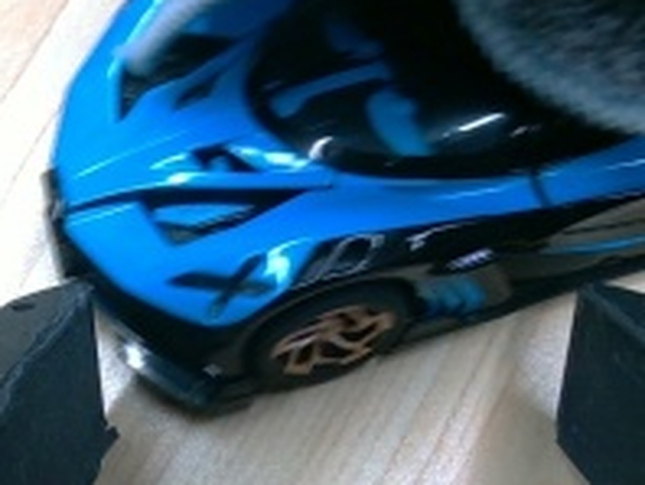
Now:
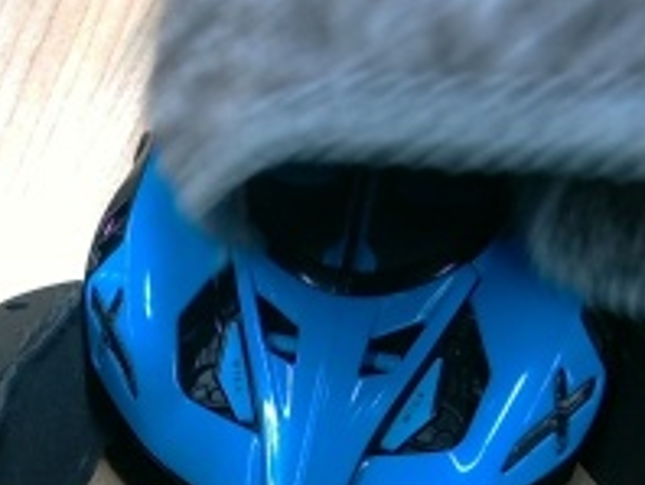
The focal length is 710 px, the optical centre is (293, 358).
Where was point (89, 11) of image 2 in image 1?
out of view
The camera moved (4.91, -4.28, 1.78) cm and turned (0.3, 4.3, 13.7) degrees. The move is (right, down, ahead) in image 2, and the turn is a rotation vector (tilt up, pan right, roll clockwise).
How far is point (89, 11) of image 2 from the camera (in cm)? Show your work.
In image 1: out of view, so can't triangulate
Estimated depth ≈ 14.7 cm
